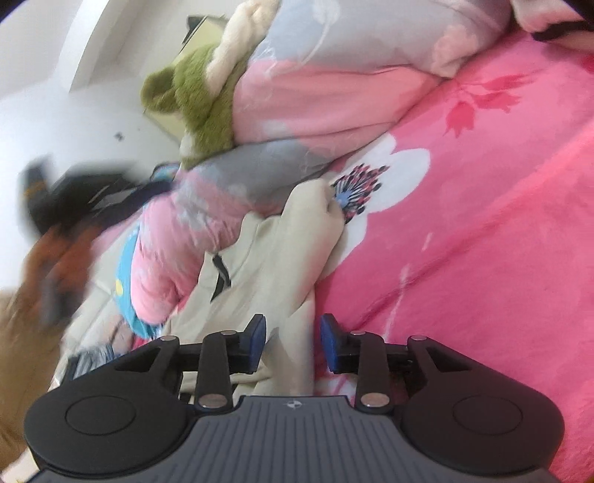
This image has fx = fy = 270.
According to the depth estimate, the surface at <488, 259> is 4.1 in from the camera.
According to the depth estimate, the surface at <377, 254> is 7.2 in from the camera.
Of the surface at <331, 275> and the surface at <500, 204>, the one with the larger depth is the surface at <331, 275>.
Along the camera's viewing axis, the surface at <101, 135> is 63.8 in out.
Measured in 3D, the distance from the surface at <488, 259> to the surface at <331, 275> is 4.9 in.
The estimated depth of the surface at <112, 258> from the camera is 50.4 in.
